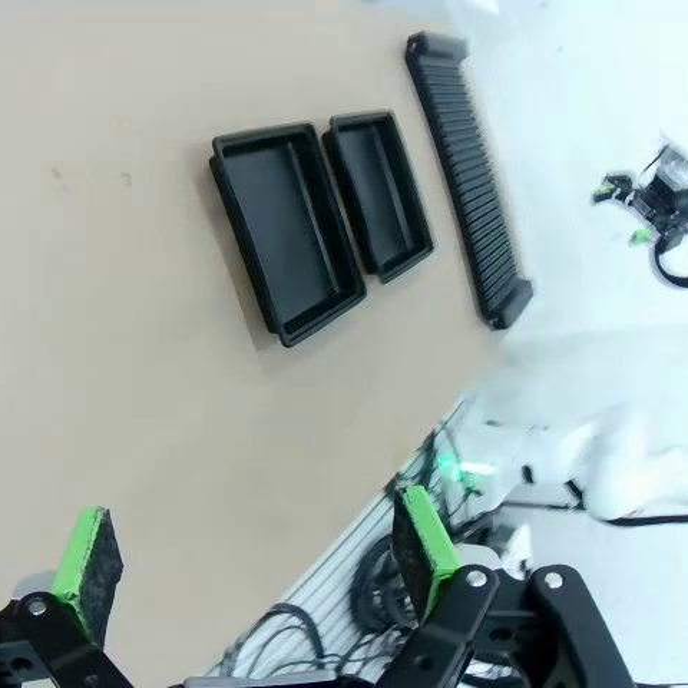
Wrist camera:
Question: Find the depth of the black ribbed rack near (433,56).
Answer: Maybe 69.3 centimetres.

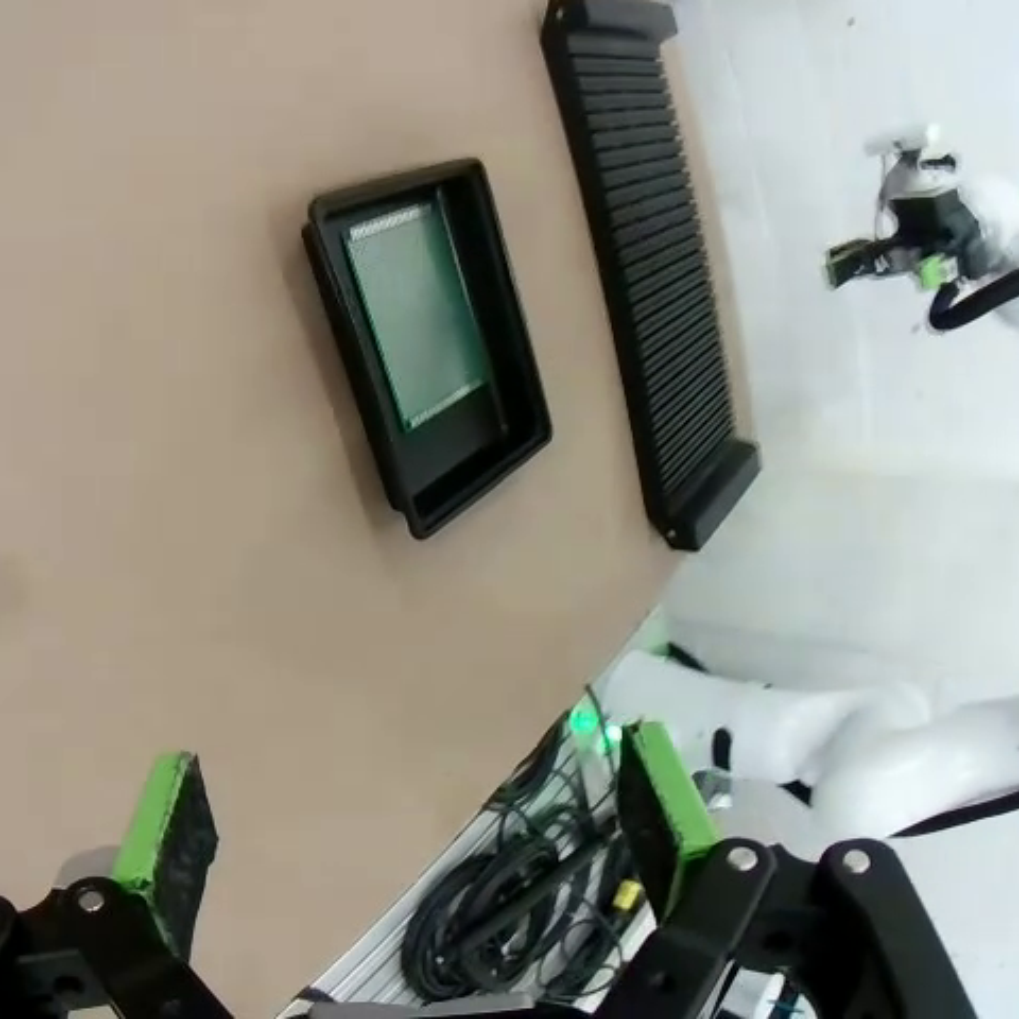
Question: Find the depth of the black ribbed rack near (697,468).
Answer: Maybe 68.7 centimetres.

